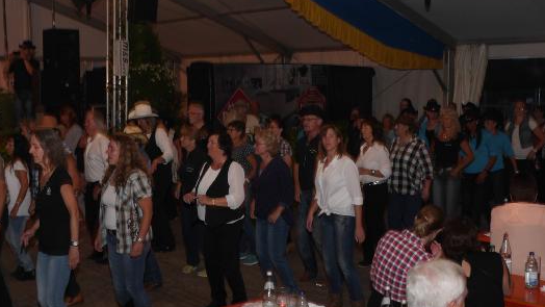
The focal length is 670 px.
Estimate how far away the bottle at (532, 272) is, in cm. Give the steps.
Endpoints: (531, 251), (531, 289)
Actual size ≈ 22.1 cm
Size in pixels = 289 − 251 = 38 px
Depth = focal length × actual size ÷ size in pixels = 670 × 22.1 ÷ 38 = 389.7 cm
